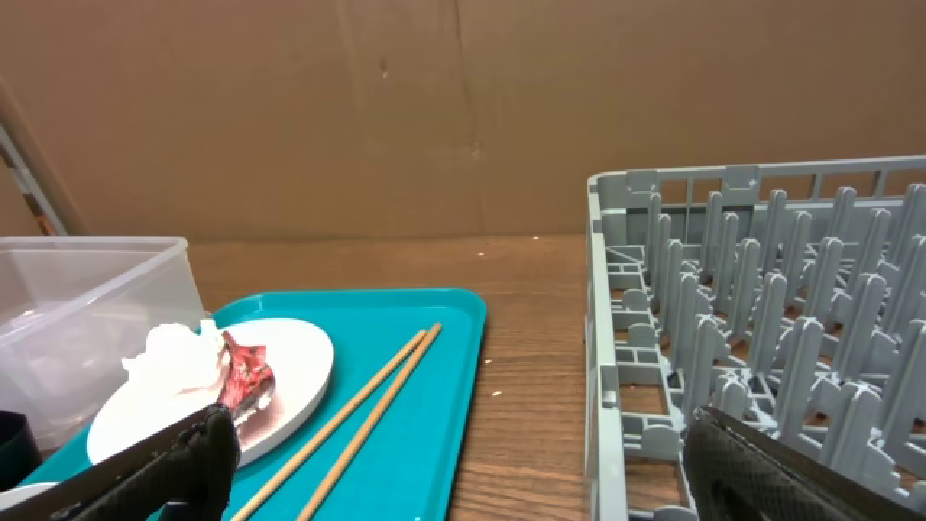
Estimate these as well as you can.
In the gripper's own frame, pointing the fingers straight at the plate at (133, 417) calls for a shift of 26.5 cm to the left and 20.3 cm down.
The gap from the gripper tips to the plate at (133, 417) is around 39.8 cm.
